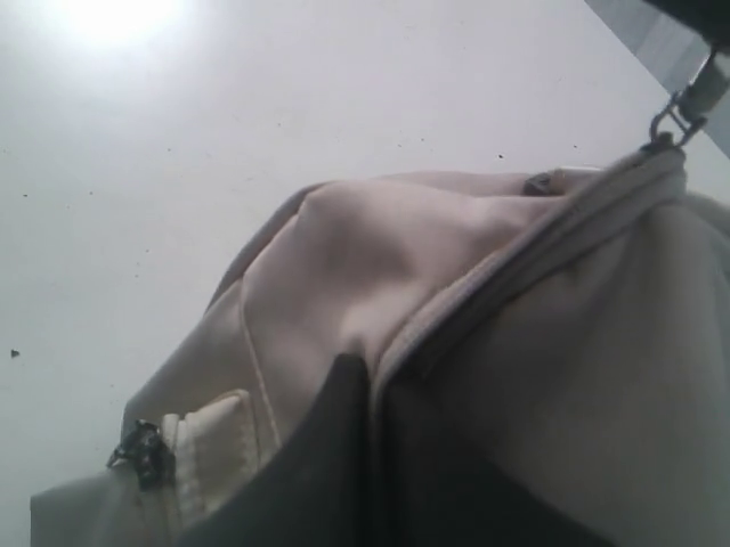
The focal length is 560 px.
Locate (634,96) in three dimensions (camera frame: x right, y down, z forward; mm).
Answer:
(300, -170, 628)

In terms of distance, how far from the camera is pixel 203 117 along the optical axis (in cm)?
44.8

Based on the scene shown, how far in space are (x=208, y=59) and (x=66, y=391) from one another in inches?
12.02

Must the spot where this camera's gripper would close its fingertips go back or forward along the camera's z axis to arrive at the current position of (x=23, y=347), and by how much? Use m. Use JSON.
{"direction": "forward", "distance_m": 0.191}

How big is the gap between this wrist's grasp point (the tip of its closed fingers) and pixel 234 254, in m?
0.276

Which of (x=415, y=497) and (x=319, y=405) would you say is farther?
(x=319, y=405)

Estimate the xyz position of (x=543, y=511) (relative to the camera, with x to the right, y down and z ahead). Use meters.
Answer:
(0.020, 0.030, 0.065)

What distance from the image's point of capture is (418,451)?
80mm

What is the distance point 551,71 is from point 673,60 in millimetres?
238

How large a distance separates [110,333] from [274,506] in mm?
294

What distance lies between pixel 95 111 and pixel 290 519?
431 millimetres

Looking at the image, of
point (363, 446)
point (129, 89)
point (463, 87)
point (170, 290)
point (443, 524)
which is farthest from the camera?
point (463, 87)

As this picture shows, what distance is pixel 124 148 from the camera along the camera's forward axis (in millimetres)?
410

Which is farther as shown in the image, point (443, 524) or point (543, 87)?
point (543, 87)

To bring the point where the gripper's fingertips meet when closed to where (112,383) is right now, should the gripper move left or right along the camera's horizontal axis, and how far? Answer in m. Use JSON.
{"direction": "left", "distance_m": 0.140}

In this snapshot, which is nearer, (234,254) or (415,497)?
(415,497)

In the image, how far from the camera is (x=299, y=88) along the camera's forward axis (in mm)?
498

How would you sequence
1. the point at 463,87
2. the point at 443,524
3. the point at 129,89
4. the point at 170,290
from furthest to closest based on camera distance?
the point at 463,87 > the point at 129,89 > the point at 170,290 > the point at 443,524

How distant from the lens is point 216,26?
0.520m

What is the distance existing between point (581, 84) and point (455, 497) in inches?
24.68

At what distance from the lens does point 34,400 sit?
0.297 meters

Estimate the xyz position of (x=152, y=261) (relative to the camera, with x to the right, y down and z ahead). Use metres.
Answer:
(-0.136, 0.008, 0.361)

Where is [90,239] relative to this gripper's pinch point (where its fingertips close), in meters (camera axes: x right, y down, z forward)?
(-0.175, -0.040, 0.240)

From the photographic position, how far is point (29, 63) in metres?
0.436

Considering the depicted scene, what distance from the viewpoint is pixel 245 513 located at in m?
0.066

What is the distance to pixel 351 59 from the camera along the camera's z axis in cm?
54.2
